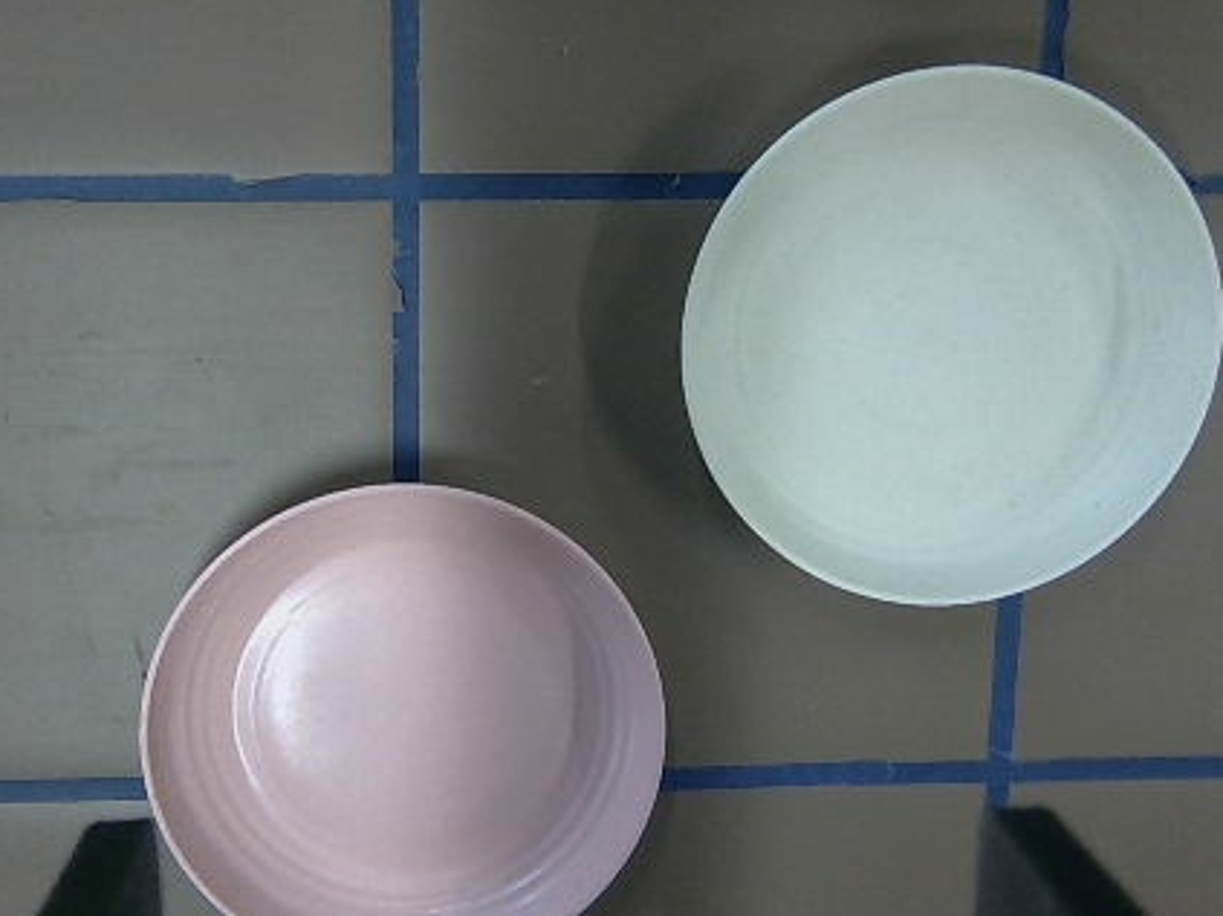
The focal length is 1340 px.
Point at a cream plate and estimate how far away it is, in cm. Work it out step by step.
Location: (952, 342)
Opposite edges: (683, 335), (1221, 335)
Size in the image = 1221 - 683 = 538 px
Real size ≈ 19.9 cm
Distance from the camera = focal length · real size / size in the image = 1340 · 19.9 / 538 = 49.6 cm
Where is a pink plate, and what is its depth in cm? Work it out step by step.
Location: (406, 712)
Opposite edges: (143, 731), (663, 731)
Size in the image = 663 - 143 = 520 px
Real size ≈ 20.0 cm
Distance from the camera = focal length · real size / size in the image = 1340 · 20.0 / 520 = 51.5 cm
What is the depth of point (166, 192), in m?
0.50
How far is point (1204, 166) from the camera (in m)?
0.51
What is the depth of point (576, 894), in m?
0.53
